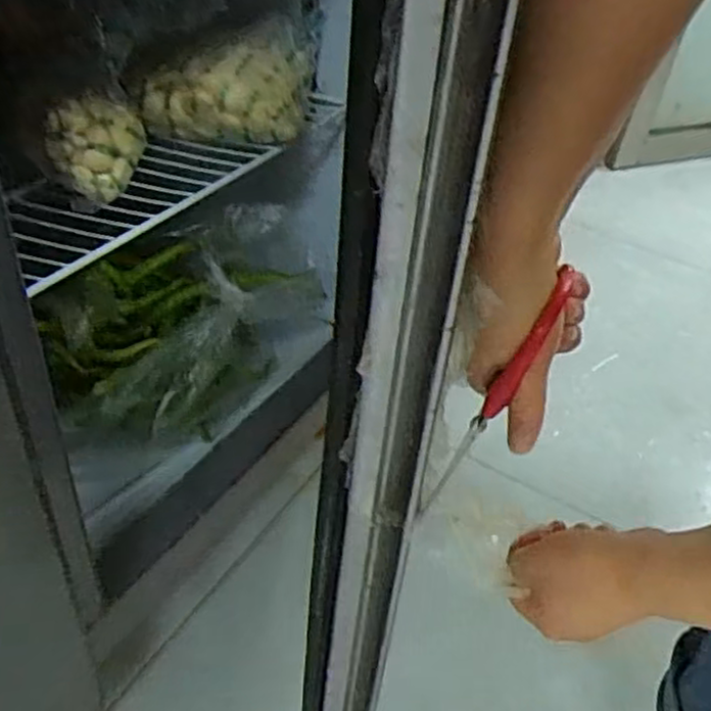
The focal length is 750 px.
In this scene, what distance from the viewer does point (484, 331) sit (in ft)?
1.185

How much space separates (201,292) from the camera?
0.875 metres

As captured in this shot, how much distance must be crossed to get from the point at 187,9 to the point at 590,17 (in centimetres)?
53.0

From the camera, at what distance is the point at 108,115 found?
665 millimetres

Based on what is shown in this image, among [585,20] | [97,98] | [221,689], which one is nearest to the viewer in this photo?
[585,20]

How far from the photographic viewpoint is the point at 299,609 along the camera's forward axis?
2.972ft

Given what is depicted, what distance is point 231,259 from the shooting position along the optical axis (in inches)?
34.67

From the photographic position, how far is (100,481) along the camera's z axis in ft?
2.662

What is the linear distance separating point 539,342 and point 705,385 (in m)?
1.079

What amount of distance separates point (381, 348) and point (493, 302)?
0.057 metres

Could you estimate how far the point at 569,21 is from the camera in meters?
0.295

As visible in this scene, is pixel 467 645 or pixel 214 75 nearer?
pixel 214 75

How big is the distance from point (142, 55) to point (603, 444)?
87.5cm

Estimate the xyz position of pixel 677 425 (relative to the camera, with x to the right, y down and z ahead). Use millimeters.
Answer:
(532, 115, 1238)

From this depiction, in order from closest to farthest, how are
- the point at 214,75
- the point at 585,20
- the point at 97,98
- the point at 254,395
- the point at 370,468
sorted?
the point at 585,20 → the point at 370,468 → the point at 97,98 → the point at 214,75 → the point at 254,395

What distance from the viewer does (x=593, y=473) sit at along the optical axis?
114.5cm

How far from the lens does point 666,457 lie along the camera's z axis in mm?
1176

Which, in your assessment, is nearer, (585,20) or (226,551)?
(585,20)

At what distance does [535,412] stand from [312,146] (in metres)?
0.612

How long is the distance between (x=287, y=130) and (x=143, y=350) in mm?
269

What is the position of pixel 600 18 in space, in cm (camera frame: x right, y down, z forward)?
(9.6, -13.2, 29.4)

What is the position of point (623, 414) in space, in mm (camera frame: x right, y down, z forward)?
(444, 97, 1243)

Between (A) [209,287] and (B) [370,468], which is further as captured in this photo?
(A) [209,287]
